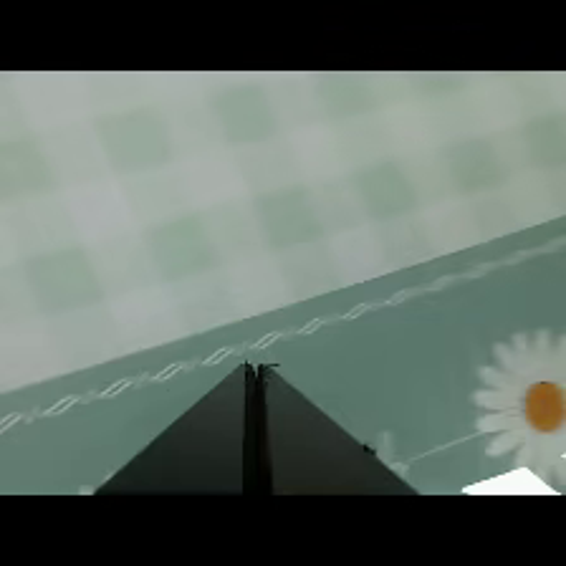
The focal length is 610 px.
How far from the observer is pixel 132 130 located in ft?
1.326

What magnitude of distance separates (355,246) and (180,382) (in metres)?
0.156

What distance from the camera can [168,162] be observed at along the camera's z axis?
1.338 ft

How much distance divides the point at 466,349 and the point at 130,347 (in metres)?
0.244

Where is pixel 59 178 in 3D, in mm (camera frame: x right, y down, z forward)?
(-131, -74, 389)

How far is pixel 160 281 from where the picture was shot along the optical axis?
15.73 inches

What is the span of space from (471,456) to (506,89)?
0.950ft

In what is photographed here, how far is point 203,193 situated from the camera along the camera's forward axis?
412 millimetres

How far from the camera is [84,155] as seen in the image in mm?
395

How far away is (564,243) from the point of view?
0.481 m

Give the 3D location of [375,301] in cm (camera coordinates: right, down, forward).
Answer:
(8.0, 0.7, 43.6)

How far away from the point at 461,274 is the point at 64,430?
0.300 m

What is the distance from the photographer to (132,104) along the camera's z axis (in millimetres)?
406

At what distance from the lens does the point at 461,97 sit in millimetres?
474

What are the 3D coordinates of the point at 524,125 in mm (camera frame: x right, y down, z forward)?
(208, -134, 486)

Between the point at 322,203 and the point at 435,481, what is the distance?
21.9 centimetres

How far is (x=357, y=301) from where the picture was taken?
1.421 feet

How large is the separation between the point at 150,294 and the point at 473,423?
0.255 meters
